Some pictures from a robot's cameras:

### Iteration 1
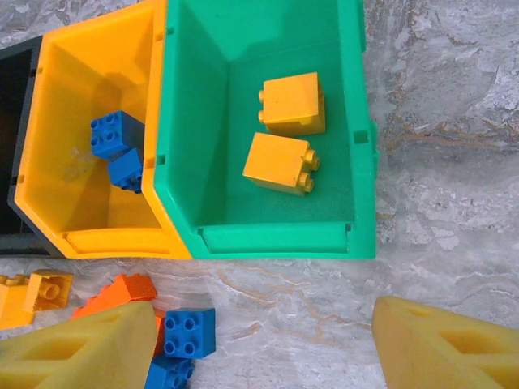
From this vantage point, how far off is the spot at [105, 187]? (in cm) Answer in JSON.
{"answer_cm": 29.0}
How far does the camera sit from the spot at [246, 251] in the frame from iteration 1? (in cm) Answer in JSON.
{"answer_cm": 20.5}
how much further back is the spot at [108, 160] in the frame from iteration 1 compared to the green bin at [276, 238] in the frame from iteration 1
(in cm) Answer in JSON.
{"answer_cm": 7.8}

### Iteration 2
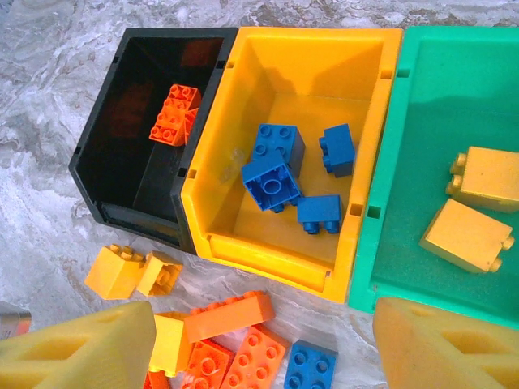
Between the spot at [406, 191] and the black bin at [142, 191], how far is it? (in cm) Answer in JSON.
{"answer_cm": 25.3}
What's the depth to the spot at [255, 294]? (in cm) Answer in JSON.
{"answer_cm": 23.7}
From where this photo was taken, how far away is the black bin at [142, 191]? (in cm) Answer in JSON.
{"answer_cm": 33.2}
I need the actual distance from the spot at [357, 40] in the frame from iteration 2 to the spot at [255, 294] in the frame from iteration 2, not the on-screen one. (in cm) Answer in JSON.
{"answer_cm": 19.3}
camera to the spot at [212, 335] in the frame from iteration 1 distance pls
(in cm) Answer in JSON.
{"answer_cm": 23.4}
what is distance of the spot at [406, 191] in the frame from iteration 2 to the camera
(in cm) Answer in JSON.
{"answer_cm": 24.4}
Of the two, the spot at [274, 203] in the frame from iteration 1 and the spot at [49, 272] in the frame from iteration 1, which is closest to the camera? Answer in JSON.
{"answer": "spot at [274, 203] in the frame from iteration 1"}
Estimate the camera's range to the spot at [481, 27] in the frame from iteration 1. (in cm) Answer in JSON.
{"answer_cm": 21.4}
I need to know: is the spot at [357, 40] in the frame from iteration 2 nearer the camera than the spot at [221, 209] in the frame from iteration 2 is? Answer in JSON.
{"answer": true}
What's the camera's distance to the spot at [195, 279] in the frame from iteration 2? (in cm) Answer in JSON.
{"answer_cm": 28.9}
